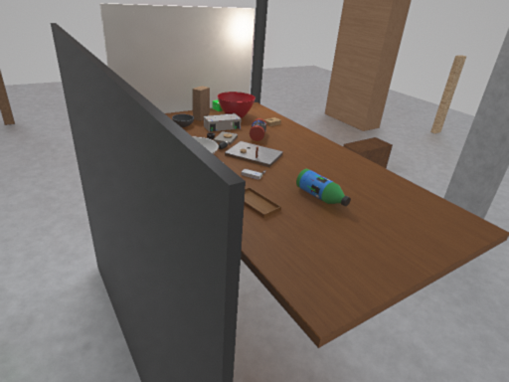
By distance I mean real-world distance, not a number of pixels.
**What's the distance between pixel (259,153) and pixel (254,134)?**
6.3 in.

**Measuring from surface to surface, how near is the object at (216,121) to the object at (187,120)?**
1.7 in.

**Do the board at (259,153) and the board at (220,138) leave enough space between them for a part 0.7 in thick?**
Yes.

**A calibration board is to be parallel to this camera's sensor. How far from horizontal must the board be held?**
60°.

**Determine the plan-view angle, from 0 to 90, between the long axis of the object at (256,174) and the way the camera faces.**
69°.

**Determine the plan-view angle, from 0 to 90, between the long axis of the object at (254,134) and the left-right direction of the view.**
83°.

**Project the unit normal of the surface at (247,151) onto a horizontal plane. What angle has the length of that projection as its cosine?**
87°.

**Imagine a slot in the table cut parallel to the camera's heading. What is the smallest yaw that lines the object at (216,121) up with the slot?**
63°.

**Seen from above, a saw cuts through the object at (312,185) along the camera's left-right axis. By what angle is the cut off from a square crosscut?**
43°.

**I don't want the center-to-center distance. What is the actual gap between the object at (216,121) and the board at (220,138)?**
1.6 in.

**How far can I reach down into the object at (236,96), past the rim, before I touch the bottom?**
3.6 in.

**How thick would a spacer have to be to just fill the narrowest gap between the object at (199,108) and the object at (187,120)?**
1.7 in.

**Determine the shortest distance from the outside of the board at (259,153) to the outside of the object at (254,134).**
2.4 in.

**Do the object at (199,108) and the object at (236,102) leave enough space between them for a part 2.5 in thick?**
No.

